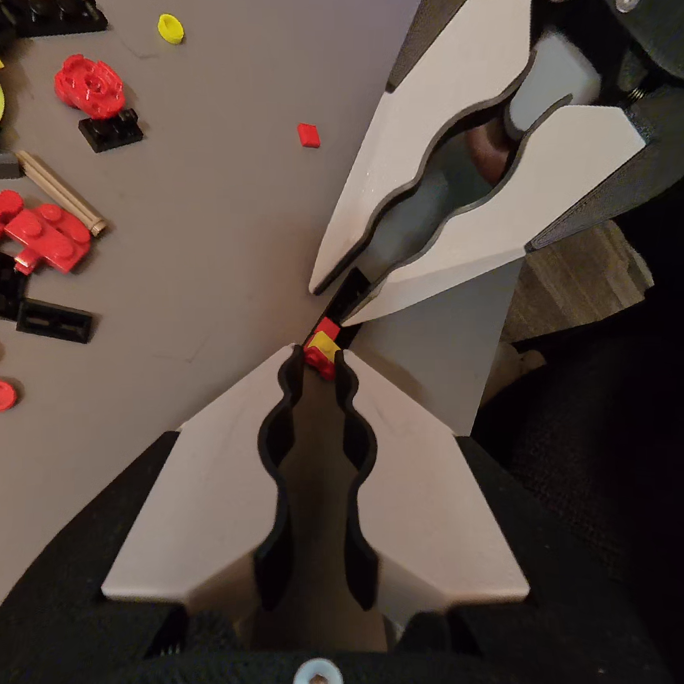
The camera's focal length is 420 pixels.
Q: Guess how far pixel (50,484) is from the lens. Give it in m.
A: 0.102 m.
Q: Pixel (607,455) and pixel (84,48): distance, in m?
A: 0.268 m.
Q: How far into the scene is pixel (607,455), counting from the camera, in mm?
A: 214 mm.
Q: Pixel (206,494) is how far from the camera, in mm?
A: 76 mm.
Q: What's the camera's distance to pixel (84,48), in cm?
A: 13.7 cm.
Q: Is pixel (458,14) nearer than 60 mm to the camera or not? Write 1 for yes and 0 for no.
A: 0
